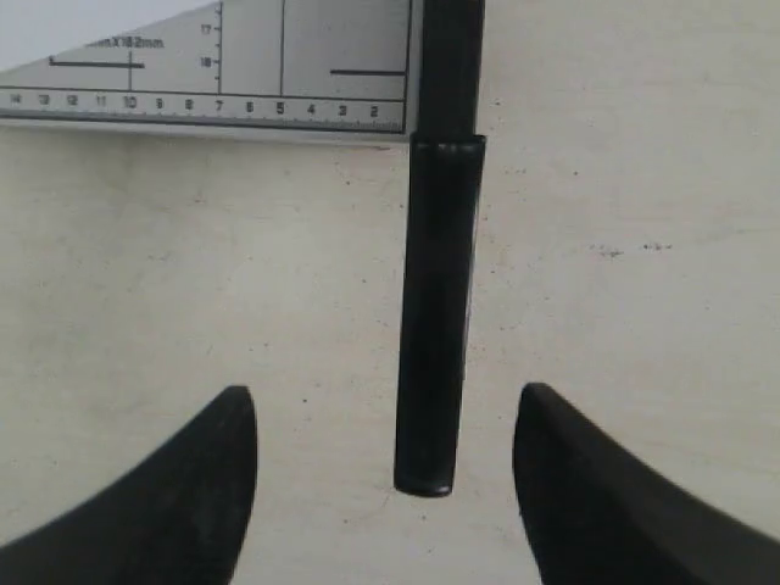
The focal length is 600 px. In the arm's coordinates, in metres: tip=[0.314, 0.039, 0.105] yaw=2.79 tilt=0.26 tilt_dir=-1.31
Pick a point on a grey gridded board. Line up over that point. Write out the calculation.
Grey gridded board: pixel (326, 70)
Where the gripper would land: (405, 370)
Gap right in the picture ≈ -0.031 m
Gap up in the picture ≈ 0.082 m
Picture right, in the arm's axes = (cos(yaw), sin(yaw)) = (cos(2.79), sin(2.79)) = (-0.939, 0.344)
Picture up, in the arm's axes = (-sin(yaw), cos(yaw)) = (-0.344, -0.939)
Move = gap right · picture right + gap up · picture up = -0.031 · (-0.939, 0.344) + 0.082 · (-0.344, -0.939) = (0.001, -0.088) m
Goal = tip + move = (0.314, 0.039) + (0.001, -0.088) = (0.315, -0.049) m
Length of the move = √(0.001² + (-0.088)²) = 0.088 m
Lined up already (within 0.02 m)? 0.088 ≥ 0.02, so no
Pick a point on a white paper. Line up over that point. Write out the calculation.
White paper: pixel (39, 29)
Where the gripper would land: (405, 370)
Gap right in the picture ≈ -0.126 m
Gap up in the picture ≈ 0.093 m
Picture right, in the arm's axes = (cos(yaw), sin(yaw)) = (cos(2.79), sin(2.79)) = (-0.939, 0.344)
Picture up, in the arm's axes = (-sin(yaw), cos(yaw)) = (-0.344, -0.939)
Move = gap right · picture right + gap up · picture up = -0.126 · (-0.939, 0.344) + 0.093 · (-0.344, -0.939) = (0.086, -0.131) m
Goal = tip + move = (0.314, 0.039) + (0.086, -0.131) = (0.400, -0.092) m
Length of the move = √(0.086² + (-0.131)²) = 0.157 m
Lined up already (within 0.02 m)? 0.157 ≥ 0.02, so no
